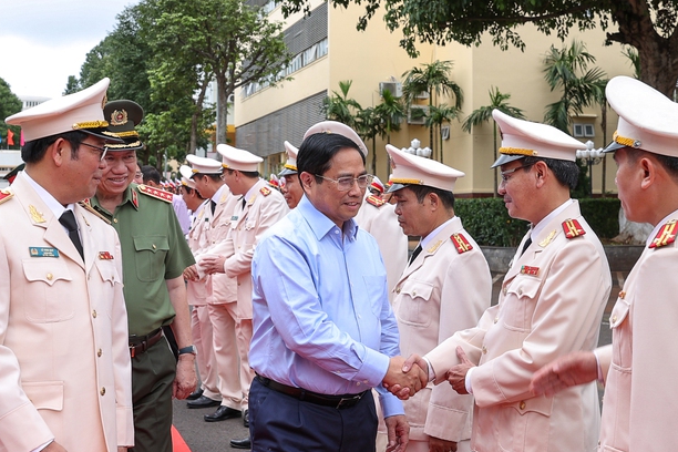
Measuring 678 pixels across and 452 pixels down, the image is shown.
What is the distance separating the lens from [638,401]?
2146mm

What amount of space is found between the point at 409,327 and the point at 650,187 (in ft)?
5.99

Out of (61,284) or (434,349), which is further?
(434,349)

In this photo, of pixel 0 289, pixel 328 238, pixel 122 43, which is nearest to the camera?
pixel 0 289

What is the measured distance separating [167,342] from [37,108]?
1.63m

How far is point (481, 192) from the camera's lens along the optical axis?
25.3 m

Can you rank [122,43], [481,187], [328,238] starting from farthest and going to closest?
[122,43] → [481,187] → [328,238]

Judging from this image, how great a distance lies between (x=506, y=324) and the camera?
10.7 feet

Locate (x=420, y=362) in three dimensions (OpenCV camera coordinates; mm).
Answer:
(313, 526, 3294)

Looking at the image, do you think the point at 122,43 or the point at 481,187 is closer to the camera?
the point at 481,187

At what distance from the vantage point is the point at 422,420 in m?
3.88

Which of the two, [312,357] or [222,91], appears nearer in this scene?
[312,357]

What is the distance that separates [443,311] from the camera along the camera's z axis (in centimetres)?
382

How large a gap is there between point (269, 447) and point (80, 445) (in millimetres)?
627

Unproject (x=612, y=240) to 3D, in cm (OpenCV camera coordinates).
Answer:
(586, 32, 1831)

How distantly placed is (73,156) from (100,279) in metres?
0.44

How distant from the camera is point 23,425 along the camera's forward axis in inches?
99.9

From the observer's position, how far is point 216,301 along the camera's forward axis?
740 cm

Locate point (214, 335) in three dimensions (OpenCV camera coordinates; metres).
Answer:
(-1.10, 0.96, 7.60)

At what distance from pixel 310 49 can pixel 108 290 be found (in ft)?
97.2

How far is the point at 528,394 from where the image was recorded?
3.13m

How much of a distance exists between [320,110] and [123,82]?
14.1 meters

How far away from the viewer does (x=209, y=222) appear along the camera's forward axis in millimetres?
8712
